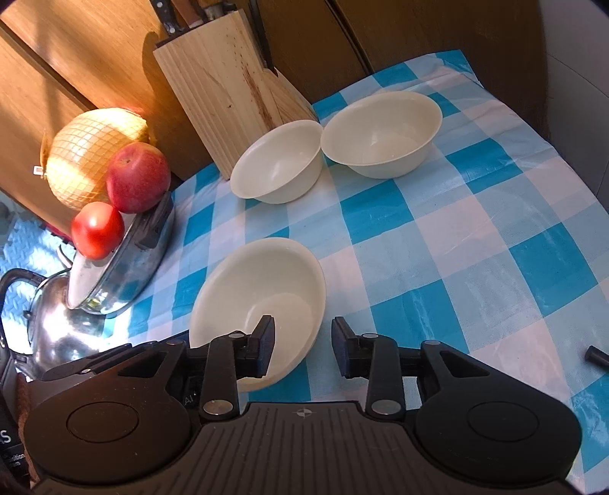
estimated depth of the point at (x=365, y=61) ... 13.3 inches
farther from viewpoint the point at (x=328, y=289) vs the wooden knife block at (x=225, y=95) ... the wooden knife block at (x=225, y=95)
depth reading for the point at (x=292, y=187) ... 10.3 inches
